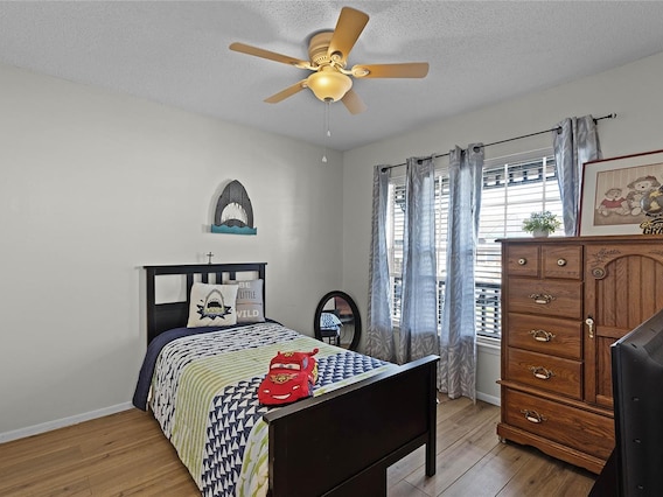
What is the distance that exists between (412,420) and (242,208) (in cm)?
252

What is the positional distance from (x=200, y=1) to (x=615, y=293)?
8.93ft

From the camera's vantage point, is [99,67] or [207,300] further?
[207,300]

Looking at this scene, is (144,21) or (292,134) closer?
(144,21)

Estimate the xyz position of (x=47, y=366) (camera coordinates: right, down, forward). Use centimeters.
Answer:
(-208, 87, 270)

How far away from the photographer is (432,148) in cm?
366

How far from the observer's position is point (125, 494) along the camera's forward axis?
201 cm

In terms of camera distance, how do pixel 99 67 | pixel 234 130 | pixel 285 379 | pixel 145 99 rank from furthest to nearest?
pixel 234 130, pixel 145 99, pixel 99 67, pixel 285 379

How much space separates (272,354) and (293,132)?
2388 millimetres

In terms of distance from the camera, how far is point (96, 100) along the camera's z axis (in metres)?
2.88

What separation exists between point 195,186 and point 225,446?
236cm

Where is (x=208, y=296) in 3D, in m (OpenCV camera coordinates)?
(-1.09, 0.43, 3.26)

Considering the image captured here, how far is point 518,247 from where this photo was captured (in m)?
2.43

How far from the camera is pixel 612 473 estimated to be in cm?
89

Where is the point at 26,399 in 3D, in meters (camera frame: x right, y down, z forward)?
(-2.17, 1.07, 2.62)

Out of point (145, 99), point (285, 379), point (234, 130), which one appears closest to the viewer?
point (285, 379)

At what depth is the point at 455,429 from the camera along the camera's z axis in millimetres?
2730

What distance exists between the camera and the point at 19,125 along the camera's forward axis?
8.48 feet

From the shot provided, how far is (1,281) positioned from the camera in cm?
253

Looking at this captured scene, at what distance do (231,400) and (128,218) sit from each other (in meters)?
1.93

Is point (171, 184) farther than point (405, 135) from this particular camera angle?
No

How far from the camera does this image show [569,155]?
266 cm

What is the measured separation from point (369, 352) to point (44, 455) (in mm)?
2958
